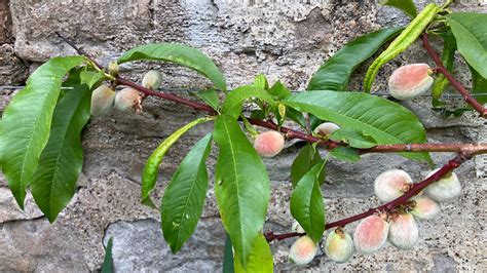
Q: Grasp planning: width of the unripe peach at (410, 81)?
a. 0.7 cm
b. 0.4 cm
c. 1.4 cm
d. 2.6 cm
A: d
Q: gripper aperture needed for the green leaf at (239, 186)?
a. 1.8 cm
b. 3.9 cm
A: b
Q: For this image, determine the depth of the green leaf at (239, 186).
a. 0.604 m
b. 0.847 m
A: a
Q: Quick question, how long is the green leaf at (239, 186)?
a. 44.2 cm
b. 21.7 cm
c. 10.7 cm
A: c
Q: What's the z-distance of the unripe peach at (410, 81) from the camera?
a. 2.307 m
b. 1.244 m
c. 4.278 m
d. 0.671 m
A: d
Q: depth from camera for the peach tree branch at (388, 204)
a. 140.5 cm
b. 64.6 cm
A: b
